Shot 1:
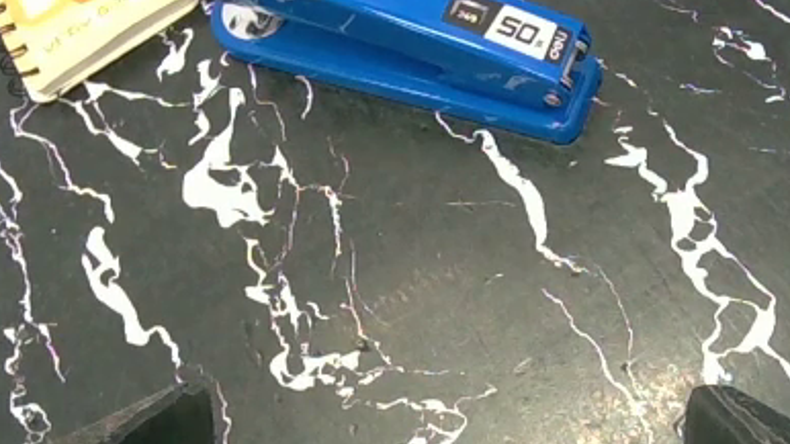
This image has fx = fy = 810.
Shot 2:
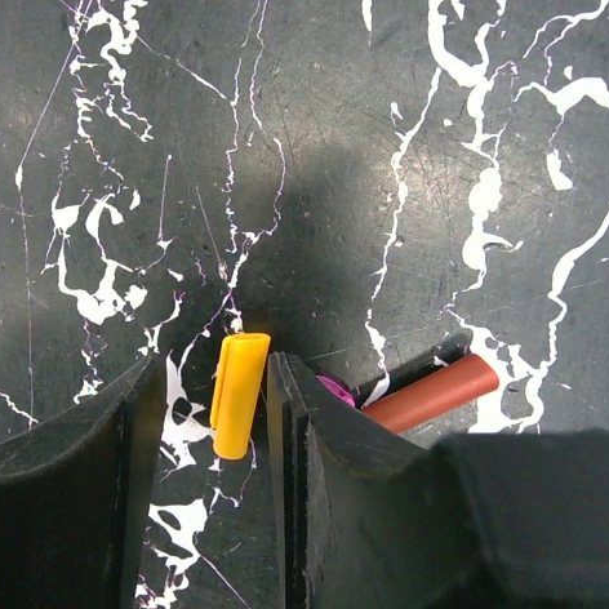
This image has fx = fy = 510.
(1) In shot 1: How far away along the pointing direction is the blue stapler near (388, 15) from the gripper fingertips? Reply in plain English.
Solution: 14.8 cm along the approach axis.
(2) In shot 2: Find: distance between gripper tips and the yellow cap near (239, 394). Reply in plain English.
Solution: My estimate: 1.6 cm.
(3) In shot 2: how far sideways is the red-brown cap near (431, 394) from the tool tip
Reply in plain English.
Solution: 6.2 cm to the right, roughly.
